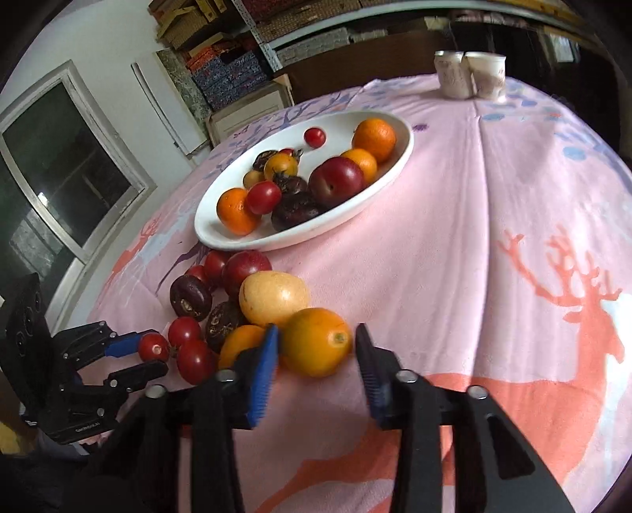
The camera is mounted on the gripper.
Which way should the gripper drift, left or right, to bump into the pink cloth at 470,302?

right

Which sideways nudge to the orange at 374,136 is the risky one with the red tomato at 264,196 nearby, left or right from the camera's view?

left

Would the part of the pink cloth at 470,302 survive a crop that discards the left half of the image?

yes

